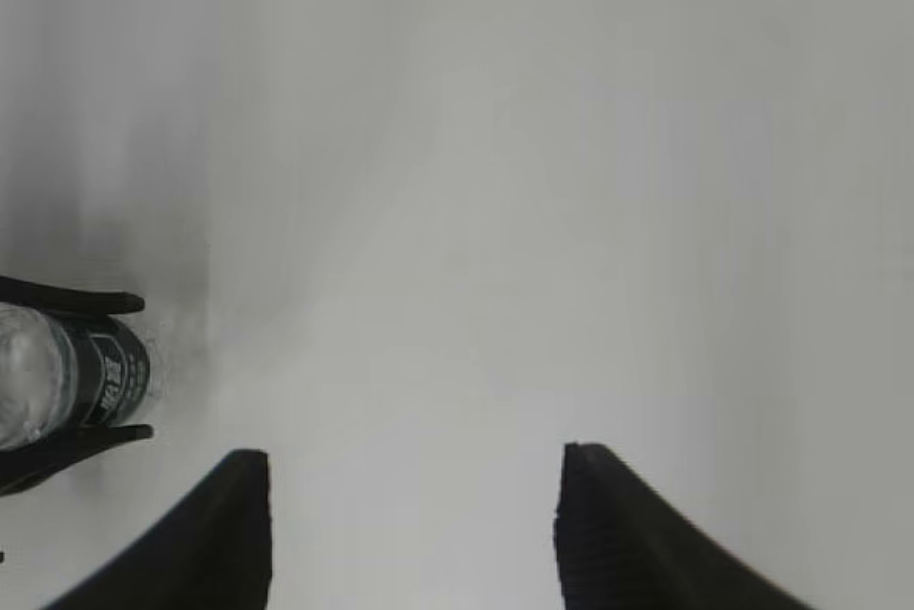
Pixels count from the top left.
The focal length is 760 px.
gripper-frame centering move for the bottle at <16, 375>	Left by 134 millimetres, down by 45 millimetres
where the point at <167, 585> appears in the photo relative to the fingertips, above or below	Below
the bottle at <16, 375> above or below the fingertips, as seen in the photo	Above
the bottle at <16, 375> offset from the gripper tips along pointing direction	137 millimetres
